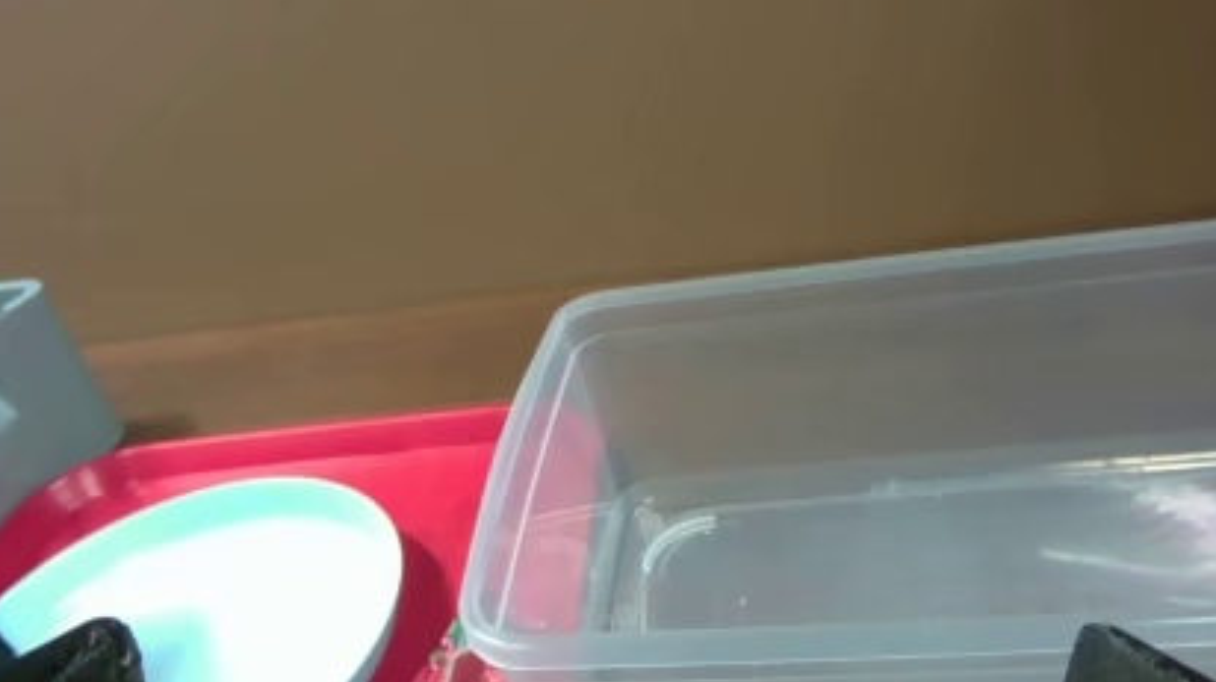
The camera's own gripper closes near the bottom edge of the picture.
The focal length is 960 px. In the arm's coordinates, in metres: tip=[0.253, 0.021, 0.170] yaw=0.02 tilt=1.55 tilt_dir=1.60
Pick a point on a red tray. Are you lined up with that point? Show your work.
Red tray: at (411, 462)
Going straight down, the gripper lands: below the picture
Gap right in the picture ≈ -0.129 m
Gap up in the picture ≈ 0.320 m
Picture right, in the arm's axes = (cos(yaw), sin(yaw)) = (cos(0.02), sin(0.02)) = (1.000, 0.020)
Picture up, in the arm's axes = (-sin(yaw), cos(yaw)) = (-0.020, 1.000)
Move = gap right × picture right + gap up × picture up = -0.129 × (1.000, 0.020) + 0.320 × (-0.020, 1.000) = (-0.135, 0.317) m
Goal = tip + move = (0.253, 0.021) + (-0.135, 0.317) = (0.118, 0.338) m
Distance to move = √((-0.135)² + 0.317²) = 0.345 m
Lined up (within 0.02 m)? 0.345 ≥ 0.02, so no
